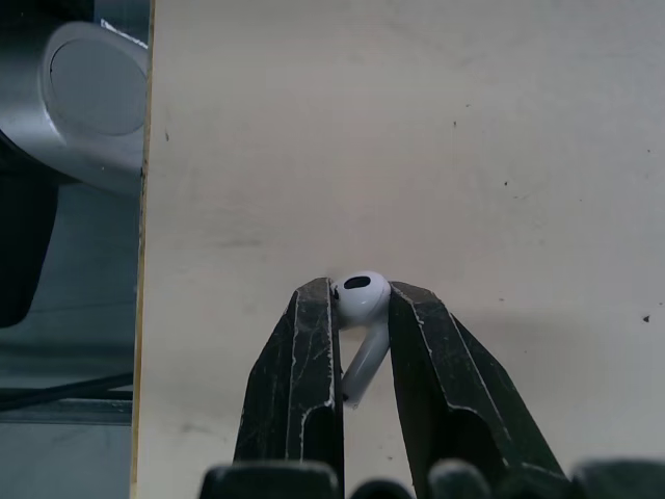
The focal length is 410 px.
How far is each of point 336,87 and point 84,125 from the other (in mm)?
187

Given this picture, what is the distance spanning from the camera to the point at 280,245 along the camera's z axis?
0.10 m

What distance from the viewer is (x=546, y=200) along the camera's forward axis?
10.0 centimetres

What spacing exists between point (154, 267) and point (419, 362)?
0.220 feet

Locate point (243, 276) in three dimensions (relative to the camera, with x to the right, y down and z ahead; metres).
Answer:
(-0.022, 0.006, 0.099)

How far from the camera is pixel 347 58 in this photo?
0.337 feet

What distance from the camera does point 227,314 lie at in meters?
0.10

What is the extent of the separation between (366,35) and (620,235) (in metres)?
0.08

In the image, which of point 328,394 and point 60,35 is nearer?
point 328,394

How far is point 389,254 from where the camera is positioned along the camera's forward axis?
97mm

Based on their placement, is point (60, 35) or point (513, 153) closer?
point (513, 153)

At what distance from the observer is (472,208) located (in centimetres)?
10.0

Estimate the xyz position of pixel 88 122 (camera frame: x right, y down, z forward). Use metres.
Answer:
(-0.137, -0.072, 0.224)

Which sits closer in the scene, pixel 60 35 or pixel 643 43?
pixel 643 43

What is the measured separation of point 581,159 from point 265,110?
0.263 ft

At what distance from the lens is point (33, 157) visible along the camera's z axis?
23.1cm

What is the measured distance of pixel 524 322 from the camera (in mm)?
96
